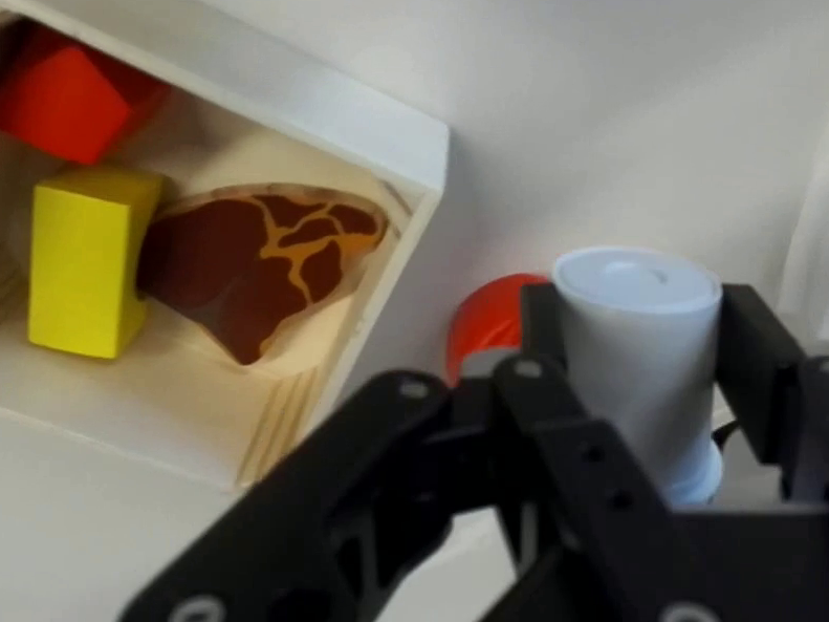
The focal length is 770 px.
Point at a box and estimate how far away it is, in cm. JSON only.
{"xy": [266, 120], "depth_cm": 20.5}
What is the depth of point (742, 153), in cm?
27.7
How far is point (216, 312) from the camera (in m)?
0.280
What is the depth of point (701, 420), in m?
0.160
